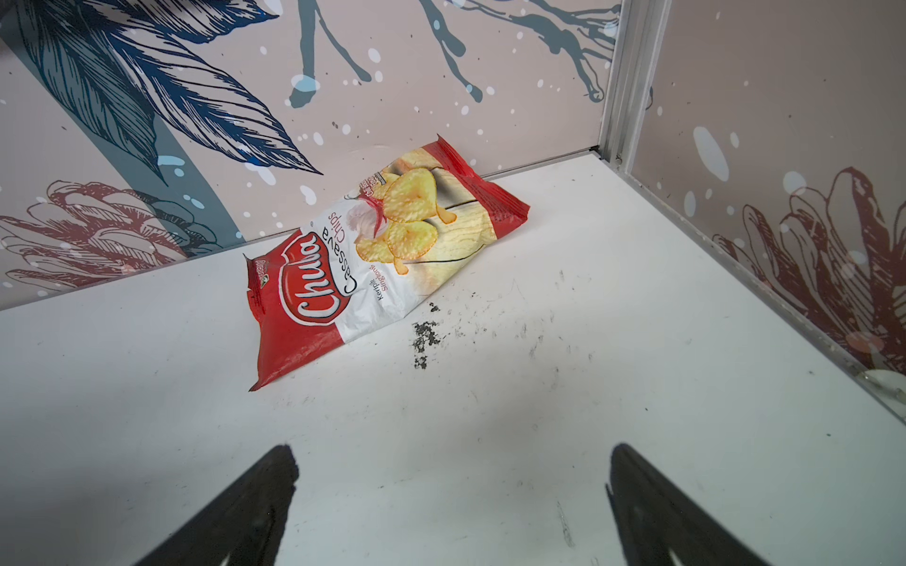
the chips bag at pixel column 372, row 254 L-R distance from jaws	left 7.1 cm
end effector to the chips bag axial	21.6 cm
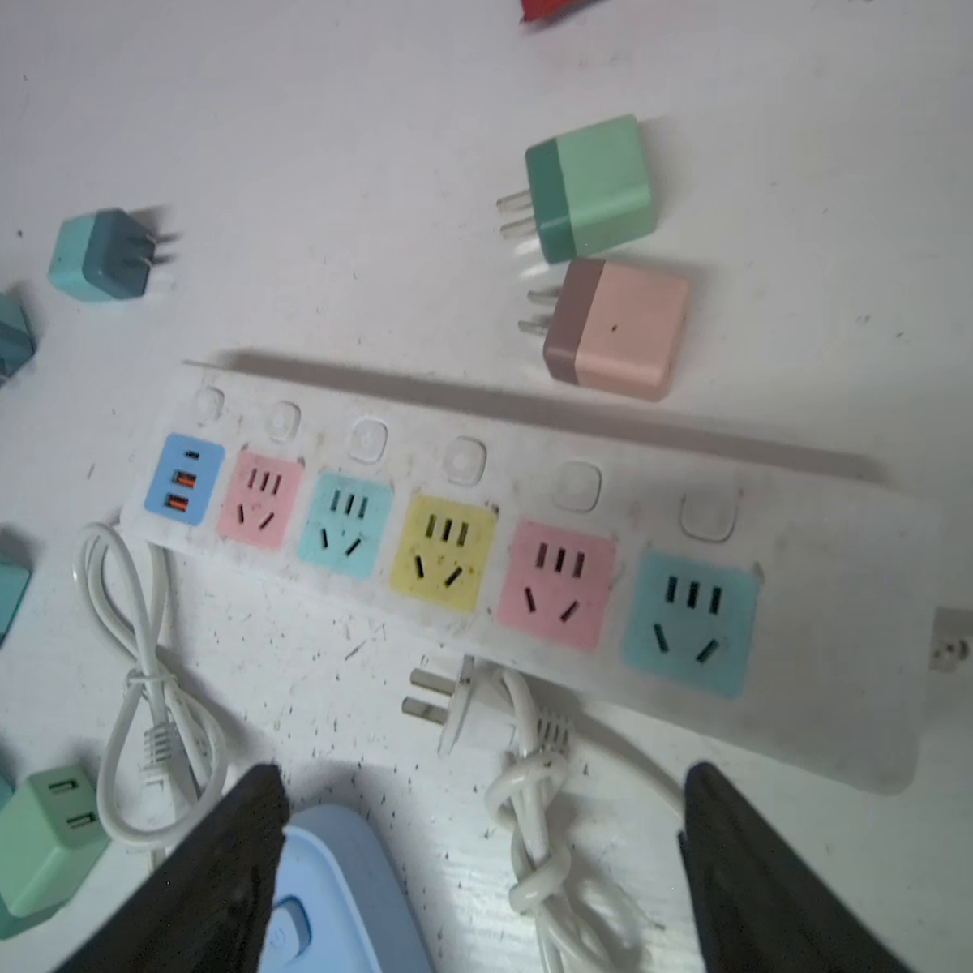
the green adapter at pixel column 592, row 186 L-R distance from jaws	right 4.4 cm
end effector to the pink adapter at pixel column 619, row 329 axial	13.4 cm
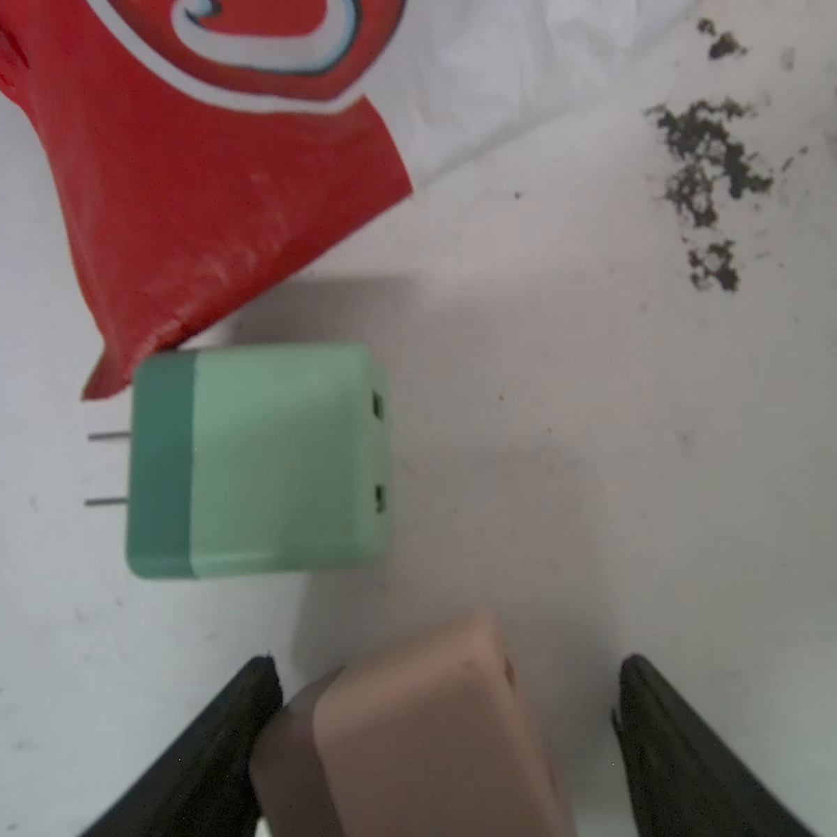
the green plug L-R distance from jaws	left 3.4 cm
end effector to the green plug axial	1.2 cm
